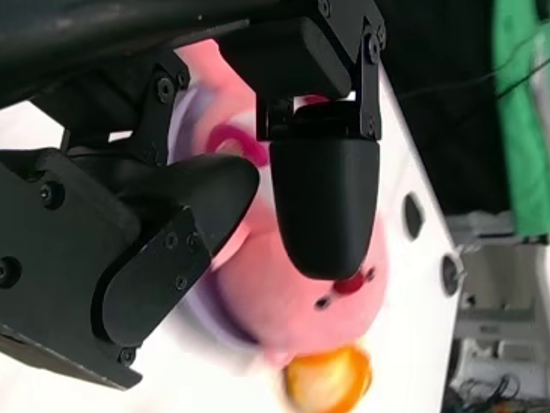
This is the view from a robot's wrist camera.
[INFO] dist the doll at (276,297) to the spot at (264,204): 56 mm
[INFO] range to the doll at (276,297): 359 mm
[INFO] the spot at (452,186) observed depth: 1065 mm
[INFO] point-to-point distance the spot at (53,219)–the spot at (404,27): 895 mm
